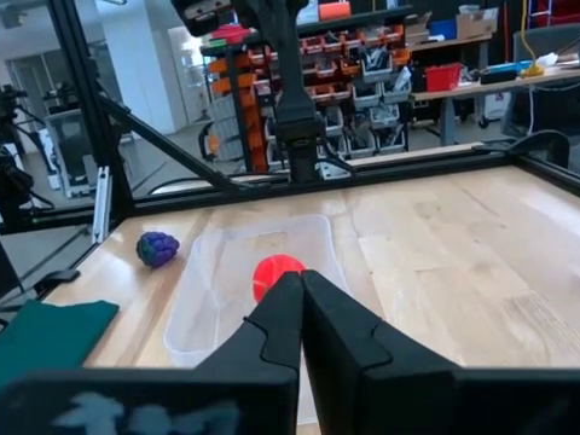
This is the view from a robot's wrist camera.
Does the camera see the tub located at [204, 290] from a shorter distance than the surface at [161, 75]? Yes
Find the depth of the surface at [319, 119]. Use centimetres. Around 68 centimetres.
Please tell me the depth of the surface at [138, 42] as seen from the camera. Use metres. I'd estimate 4.52 metres.
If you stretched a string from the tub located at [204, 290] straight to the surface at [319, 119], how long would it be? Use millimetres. About 374 millimetres apart.
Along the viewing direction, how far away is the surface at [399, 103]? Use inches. 81 inches or so.
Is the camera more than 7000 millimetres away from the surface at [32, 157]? No
